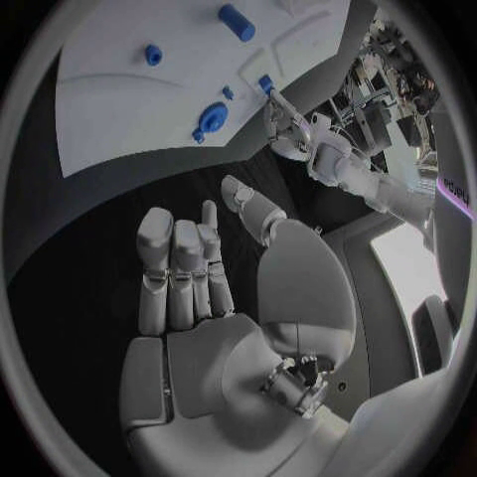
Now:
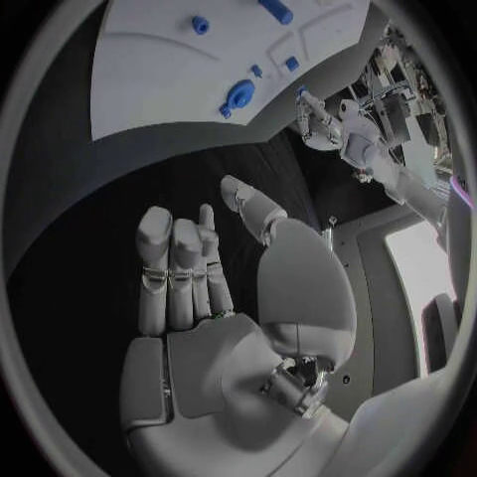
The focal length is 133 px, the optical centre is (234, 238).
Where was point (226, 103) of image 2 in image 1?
[198, 128]
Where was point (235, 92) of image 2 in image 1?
[207, 116]
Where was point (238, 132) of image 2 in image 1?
[218, 154]
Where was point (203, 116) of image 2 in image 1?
[176, 143]
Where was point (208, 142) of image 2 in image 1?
[185, 166]
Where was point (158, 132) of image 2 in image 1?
[131, 162]
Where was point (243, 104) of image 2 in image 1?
[218, 127]
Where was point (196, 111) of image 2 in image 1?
[168, 139]
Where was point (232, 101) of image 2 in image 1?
[204, 125]
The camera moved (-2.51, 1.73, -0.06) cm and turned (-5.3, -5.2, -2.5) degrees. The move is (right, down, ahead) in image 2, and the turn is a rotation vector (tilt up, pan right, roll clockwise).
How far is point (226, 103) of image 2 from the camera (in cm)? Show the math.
In image 1: (198, 128)
Lens distortion: too large to triangulate
Depth by eye ≈ 21.5 cm
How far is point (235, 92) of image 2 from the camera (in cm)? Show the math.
In image 1: (207, 116)
Lens distortion: too large to triangulate
Depth by eye ≈ 18.7 cm
